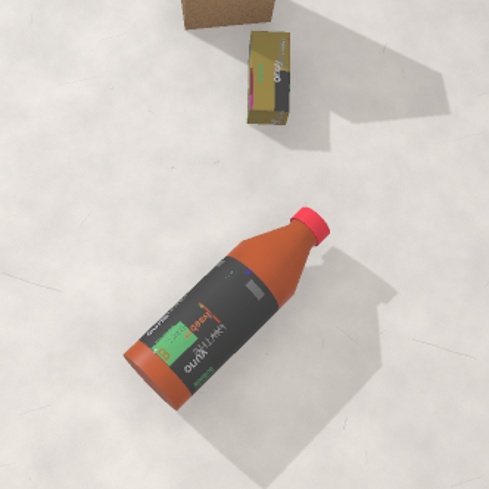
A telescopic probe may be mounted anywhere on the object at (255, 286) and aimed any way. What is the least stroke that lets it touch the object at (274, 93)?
8.6 cm
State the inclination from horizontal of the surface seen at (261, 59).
0 degrees
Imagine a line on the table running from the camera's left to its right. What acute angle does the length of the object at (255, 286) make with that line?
46 degrees
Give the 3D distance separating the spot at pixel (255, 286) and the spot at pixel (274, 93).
17.8 cm
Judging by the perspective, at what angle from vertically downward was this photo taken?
19 degrees
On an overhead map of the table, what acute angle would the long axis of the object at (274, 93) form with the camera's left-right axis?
89 degrees
